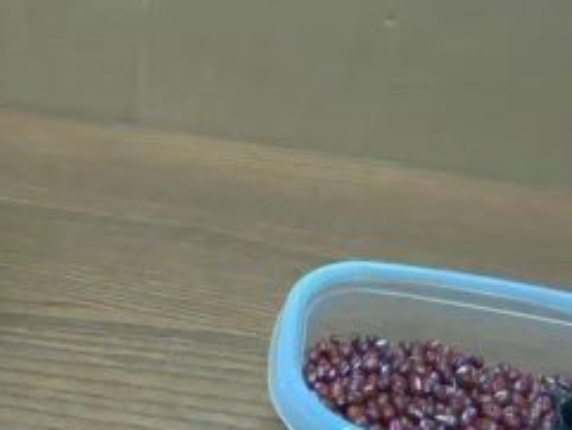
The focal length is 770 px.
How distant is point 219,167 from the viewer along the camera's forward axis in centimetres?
58.8

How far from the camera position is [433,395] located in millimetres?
330

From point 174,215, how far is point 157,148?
0.106m

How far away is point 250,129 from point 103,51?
0.450ft

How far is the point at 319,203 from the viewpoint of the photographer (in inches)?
21.93

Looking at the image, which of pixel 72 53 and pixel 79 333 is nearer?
pixel 79 333

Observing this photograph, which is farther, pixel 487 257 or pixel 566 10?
pixel 566 10

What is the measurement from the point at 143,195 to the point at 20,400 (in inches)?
8.24

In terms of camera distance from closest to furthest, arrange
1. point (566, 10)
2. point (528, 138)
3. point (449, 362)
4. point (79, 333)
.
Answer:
point (449, 362) < point (79, 333) < point (566, 10) < point (528, 138)

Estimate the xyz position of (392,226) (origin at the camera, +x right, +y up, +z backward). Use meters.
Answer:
(0.070, -0.007, -0.539)

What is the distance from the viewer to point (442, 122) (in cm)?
61.2

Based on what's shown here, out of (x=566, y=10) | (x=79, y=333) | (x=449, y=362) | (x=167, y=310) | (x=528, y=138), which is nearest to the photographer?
(x=449, y=362)

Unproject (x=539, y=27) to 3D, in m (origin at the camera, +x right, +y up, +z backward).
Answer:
(0.179, 0.135, -0.572)

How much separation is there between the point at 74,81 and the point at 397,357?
397 mm

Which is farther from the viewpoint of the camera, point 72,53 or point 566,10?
point 72,53

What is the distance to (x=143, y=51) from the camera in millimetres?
607

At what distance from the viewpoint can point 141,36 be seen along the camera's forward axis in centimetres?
60.2

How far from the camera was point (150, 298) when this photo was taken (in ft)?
1.410

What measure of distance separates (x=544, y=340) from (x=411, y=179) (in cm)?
26.7

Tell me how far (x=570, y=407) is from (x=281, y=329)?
21.1 centimetres

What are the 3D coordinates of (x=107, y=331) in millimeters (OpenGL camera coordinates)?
(-94, -61, -400)

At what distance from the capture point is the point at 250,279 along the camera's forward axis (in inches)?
18.12

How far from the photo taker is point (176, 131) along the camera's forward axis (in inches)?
25.08
